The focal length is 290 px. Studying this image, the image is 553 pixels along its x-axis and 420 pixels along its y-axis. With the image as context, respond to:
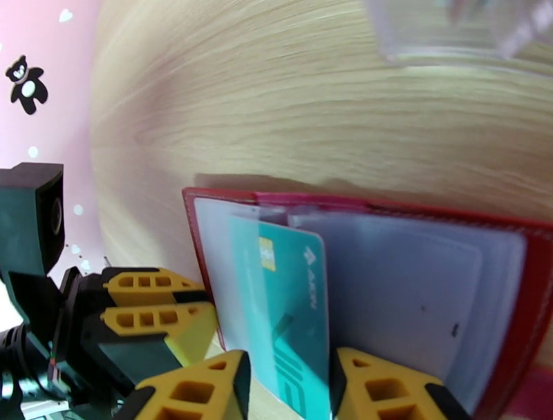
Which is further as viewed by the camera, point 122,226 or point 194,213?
point 122,226

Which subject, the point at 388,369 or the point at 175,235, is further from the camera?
the point at 175,235

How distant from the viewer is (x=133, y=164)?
9.12 inches

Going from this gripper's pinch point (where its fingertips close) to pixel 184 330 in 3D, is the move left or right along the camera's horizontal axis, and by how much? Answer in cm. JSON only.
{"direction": "left", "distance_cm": 5.1}

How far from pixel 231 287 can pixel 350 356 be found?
0.217ft

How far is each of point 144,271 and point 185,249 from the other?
32 mm

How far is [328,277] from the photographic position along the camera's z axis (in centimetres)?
8.9

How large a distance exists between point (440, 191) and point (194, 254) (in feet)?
0.476

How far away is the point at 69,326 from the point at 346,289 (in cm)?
13.4

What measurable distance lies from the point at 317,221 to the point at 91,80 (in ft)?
1.735

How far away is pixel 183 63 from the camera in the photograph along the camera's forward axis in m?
0.136

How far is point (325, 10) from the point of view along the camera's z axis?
0.237ft

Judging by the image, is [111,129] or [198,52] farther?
[111,129]

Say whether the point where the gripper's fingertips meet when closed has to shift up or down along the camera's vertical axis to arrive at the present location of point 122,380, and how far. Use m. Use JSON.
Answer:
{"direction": "down", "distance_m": 0.042}

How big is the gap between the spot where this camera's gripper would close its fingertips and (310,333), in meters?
0.013

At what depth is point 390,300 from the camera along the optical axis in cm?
7.5

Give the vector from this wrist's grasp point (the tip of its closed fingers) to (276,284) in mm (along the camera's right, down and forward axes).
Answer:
(-6, -26, 8)

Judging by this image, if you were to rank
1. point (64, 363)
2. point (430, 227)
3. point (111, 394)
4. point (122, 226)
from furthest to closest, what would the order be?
point (122, 226) → point (111, 394) → point (64, 363) → point (430, 227)

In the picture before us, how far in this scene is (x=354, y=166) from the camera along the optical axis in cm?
8.1

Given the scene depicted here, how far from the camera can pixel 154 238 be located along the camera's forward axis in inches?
8.82

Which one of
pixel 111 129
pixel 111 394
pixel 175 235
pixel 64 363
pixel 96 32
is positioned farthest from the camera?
pixel 96 32

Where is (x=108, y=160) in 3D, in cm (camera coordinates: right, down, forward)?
(-22.7, -7.3, 31.6)

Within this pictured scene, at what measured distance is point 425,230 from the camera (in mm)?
65

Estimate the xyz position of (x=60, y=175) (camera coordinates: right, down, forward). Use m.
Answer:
(-0.106, -0.020, 0.103)

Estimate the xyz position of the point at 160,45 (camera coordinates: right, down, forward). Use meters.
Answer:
(-0.085, -0.115, 0.155)

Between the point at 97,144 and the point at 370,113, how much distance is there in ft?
1.470

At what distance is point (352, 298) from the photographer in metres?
0.084
